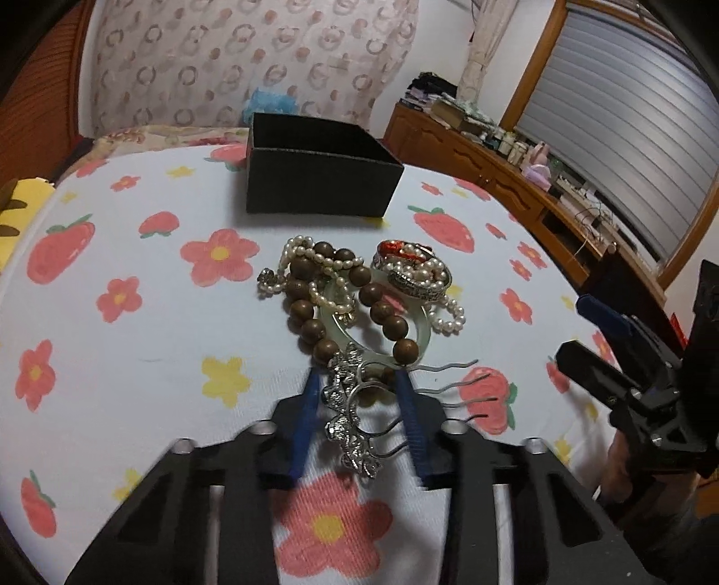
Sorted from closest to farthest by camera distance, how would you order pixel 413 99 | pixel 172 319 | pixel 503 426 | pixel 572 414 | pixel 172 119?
pixel 172 319 < pixel 503 426 < pixel 572 414 < pixel 172 119 < pixel 413 99

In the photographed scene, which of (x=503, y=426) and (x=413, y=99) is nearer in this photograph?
(x=503, y=426)

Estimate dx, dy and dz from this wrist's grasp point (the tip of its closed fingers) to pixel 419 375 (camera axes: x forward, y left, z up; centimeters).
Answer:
(2.5, -3.6, -0.5)

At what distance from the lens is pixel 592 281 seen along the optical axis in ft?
2.733

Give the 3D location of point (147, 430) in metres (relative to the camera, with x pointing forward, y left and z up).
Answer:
(0.088, 0.096, -0.056)

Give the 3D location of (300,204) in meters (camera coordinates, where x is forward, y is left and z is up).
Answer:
(0.211, 0.047, 0.083)

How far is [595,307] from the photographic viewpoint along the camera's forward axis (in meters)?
0.160

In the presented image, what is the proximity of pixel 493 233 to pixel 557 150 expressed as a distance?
1665 mm

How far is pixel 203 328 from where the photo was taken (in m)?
0.132

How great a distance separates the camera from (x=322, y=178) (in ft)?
0.650

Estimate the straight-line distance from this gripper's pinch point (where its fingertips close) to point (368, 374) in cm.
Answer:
0.8

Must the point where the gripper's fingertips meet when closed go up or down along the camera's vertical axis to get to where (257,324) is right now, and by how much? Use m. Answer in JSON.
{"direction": "up", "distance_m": 0.025}

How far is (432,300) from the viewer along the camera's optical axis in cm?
19.1

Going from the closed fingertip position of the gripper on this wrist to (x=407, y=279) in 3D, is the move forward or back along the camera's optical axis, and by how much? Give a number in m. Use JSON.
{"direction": "forward", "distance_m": 0.053}

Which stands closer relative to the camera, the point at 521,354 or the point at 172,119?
the point at 521,354

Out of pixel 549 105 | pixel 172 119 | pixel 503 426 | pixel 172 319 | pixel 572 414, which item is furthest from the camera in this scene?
pixel 172 119

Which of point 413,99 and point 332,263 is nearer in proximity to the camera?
point 332,263

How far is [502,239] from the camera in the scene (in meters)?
0.329

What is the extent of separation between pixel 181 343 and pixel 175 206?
135 mm

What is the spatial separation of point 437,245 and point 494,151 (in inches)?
68.02

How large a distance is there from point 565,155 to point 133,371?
201.8 cm

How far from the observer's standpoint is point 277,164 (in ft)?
0.573

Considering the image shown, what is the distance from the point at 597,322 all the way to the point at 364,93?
7.207 feet

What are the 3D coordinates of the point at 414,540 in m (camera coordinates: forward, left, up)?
(0.093, -0.026, -0.109)

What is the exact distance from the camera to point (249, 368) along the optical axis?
0.127 meters

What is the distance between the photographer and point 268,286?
0.159 metres
